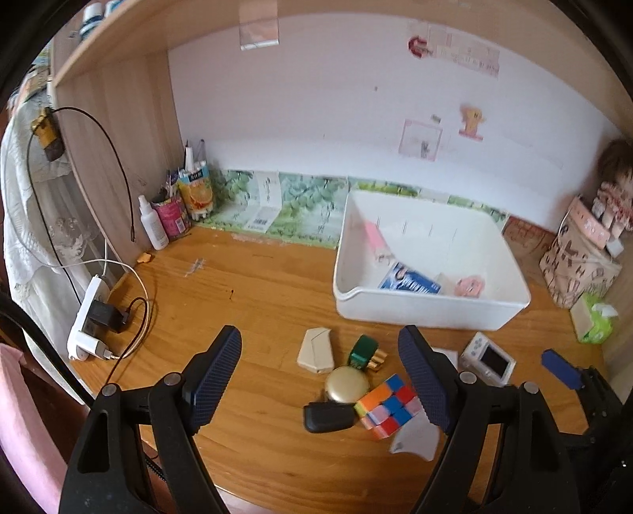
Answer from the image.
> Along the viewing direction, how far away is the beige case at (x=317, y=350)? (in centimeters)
29.8
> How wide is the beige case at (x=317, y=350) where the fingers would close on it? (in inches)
1.7
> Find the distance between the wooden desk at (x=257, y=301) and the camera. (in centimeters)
38.5
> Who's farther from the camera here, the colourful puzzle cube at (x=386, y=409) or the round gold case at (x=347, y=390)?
round gold case
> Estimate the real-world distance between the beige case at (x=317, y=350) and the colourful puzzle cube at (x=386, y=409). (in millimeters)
119
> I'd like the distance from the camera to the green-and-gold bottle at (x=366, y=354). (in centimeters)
27.9
